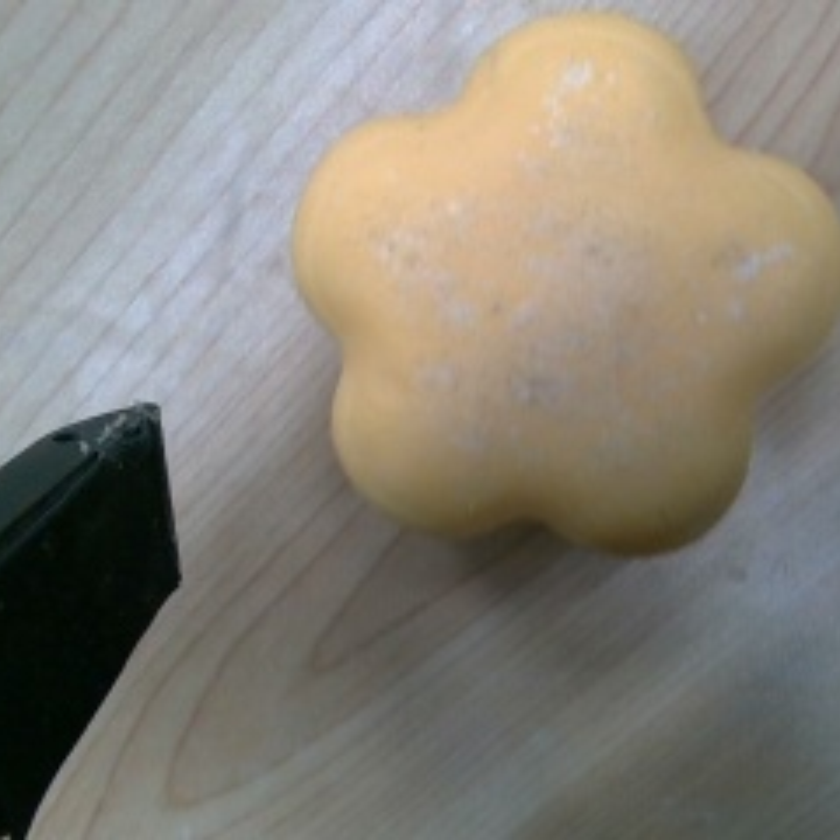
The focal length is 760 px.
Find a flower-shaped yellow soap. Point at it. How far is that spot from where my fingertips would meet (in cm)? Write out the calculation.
Where the fingertips would meet: at (538, 463), depth ≈ 11.2 cm
Flower-shaped yellow soap: at (568, 267), depth ≈ 8.1 cm
Forward = object depth − fingertip depth = 8.1 − 11.2 = -3.1 cm
Right of the fingertips ≈ 0.0 cm
Down from the fingertips ≈ -2.3 cm
Straight-line distance = √(forward² + right² + down²) = √((-3.1)² + 0.0² + (-2.3)²) = 3.9 cm
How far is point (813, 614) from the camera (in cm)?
12.2
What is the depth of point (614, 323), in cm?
8.2
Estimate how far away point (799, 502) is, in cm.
11.9
